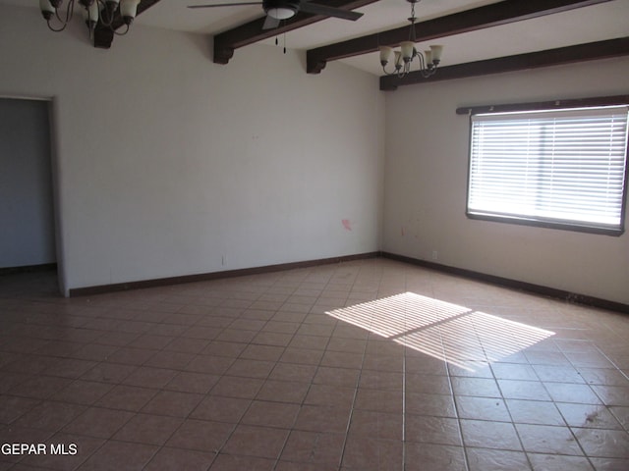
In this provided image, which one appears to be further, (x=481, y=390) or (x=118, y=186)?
(x=118, y=186)

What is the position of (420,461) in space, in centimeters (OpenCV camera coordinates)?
(51, 110, 231)

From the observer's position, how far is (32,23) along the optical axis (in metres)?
4.38

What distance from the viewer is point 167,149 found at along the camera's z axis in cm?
522

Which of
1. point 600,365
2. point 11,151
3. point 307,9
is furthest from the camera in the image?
point 11,151

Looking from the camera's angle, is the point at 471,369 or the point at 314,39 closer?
the point at 471,369

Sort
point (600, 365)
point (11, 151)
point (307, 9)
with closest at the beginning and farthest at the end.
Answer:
point (307, 9), point (600, 365), point (11, 151)

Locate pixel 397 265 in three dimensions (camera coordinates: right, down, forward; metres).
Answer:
(1.16, 0.42, 6.61)

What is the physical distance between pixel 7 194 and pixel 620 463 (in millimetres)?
6494

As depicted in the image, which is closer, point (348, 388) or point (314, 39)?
point (348, 388)

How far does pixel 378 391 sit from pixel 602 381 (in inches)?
60.0

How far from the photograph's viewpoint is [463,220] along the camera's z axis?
5.94 m

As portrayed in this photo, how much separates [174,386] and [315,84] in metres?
4.40

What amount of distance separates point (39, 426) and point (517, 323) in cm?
373

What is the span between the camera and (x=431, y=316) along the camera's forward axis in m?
4.47

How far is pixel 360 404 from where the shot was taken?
284 centimetres

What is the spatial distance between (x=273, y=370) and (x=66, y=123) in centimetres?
327

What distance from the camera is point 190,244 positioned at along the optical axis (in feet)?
18.1

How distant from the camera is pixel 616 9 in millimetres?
3785

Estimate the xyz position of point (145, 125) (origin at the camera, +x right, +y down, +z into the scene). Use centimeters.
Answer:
(-180, -118, 507)

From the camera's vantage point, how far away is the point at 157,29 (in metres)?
5.00

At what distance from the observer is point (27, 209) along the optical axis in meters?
5.95

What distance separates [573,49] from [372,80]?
275cm
